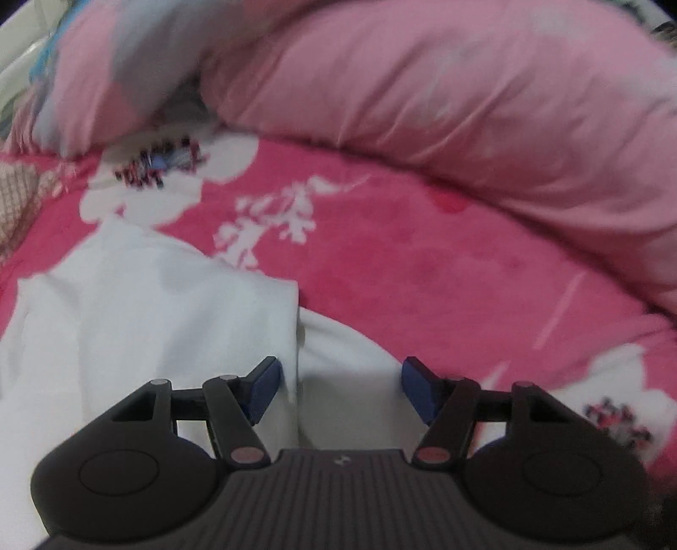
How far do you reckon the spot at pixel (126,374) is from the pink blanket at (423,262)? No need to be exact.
Estimated: 212 millimeters.
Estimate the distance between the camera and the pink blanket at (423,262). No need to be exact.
Around 208 millimeters.
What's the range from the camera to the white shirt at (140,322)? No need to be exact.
Depth: 172 millimeters.
